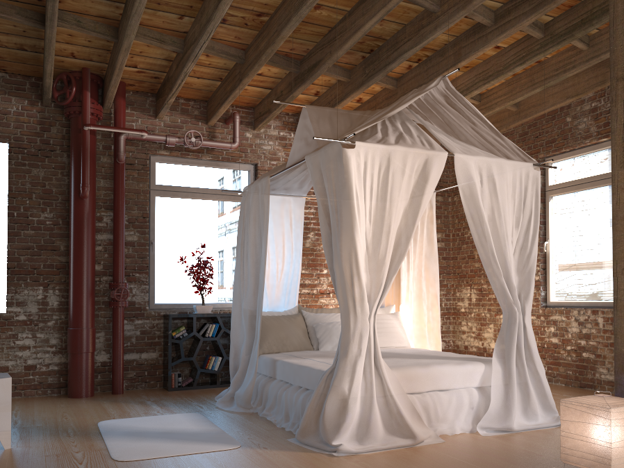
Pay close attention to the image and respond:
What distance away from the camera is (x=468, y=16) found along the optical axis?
5317mm

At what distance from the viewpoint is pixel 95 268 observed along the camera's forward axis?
22.4 feet

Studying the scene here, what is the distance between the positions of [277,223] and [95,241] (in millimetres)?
1974

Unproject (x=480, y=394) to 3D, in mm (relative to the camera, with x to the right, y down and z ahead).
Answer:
(1317, 1251, 4634)

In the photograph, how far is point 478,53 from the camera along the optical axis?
18.6 feet

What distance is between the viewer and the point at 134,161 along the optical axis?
7121 mm

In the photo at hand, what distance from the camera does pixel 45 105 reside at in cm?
681

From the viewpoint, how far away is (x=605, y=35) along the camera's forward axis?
5761mm

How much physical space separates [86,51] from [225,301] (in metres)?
3.08

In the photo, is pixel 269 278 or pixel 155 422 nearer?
pixel 155 422

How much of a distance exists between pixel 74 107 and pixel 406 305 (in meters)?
4.08

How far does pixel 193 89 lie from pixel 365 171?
11.7 ft

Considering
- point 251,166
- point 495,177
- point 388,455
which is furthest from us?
point 251,166

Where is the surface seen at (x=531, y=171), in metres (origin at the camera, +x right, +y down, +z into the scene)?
(1.76, -0.50, 4.88)

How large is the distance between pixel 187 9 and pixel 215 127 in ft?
7.27

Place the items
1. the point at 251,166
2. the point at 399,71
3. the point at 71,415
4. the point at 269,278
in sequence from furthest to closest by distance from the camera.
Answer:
the point at 251,166
the point at 399,71
the point at 269,278
the point at 71,415

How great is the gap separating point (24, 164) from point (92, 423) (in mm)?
3042

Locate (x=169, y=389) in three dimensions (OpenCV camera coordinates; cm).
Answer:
(-155, 172, 673)

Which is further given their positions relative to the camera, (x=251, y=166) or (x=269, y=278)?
(x=251, y=166)

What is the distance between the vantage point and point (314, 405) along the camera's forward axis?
4.19 meters

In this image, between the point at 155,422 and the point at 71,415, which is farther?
the point at 71,415

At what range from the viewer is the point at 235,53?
20.1 ft

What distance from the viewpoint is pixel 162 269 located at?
284 inches
